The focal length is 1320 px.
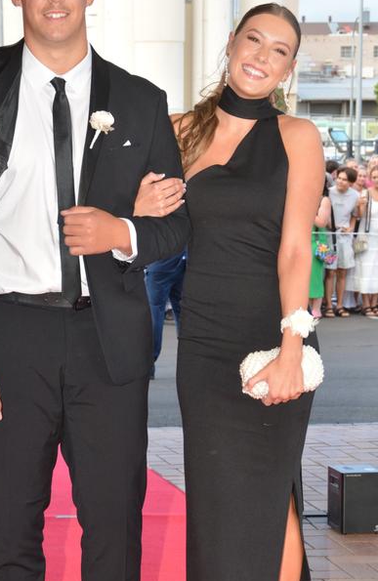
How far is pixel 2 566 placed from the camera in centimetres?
359

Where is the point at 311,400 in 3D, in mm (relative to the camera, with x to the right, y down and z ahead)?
(352, 319, 3829)

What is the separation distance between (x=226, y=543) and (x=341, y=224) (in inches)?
483

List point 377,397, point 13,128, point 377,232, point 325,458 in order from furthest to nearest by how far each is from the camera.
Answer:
point 377,232, point 377,397, point 325,458, point 13,128

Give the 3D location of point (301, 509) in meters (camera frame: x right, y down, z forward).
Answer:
(0.33, 0.64, 3.85)

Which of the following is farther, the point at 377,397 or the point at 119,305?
the point at 377,397

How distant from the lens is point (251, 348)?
3.71 metres

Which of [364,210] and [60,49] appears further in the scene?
[364,210]

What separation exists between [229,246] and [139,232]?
335mm

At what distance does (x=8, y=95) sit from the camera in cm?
351

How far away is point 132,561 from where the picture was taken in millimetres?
3723

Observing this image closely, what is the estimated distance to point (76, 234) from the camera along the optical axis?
3329 millimetres

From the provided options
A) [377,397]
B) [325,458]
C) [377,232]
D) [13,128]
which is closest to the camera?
[13,128]

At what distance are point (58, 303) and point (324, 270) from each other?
41.5 feet

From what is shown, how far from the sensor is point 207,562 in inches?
148

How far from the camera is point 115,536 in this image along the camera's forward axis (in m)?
3.68

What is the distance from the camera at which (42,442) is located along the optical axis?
3583 mm

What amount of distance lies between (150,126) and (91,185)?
0.25 metres

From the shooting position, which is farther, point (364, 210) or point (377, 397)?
point (364, 210)

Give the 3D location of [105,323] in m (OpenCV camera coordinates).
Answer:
(-0.22, 0.09, 3.51)

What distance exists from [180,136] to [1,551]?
1299 mm

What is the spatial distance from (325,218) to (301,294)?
1162 centimetres

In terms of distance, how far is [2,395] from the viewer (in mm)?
3541
